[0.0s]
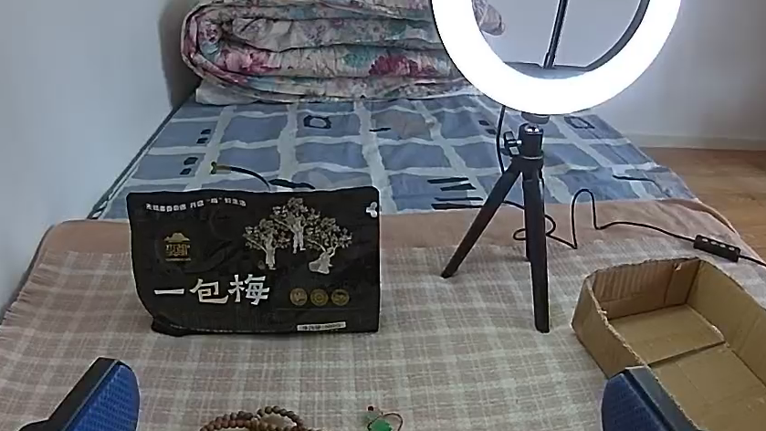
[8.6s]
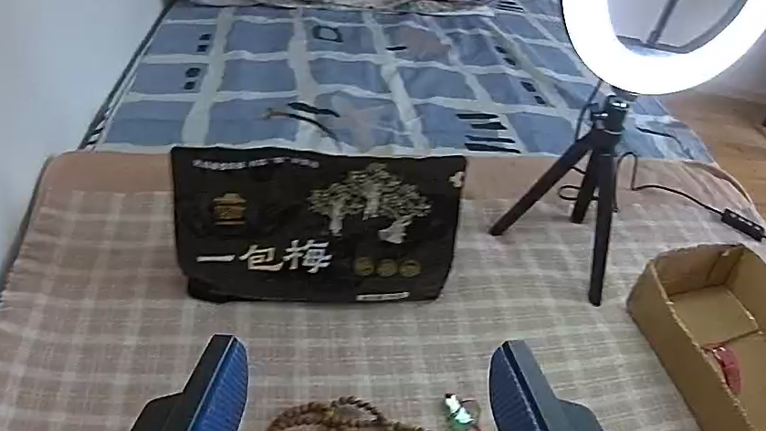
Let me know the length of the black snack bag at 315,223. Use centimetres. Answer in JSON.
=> {"answer_cm": 23.5}
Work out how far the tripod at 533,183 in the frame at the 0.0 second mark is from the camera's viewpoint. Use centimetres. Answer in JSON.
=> {"answer_cm": 54.0}
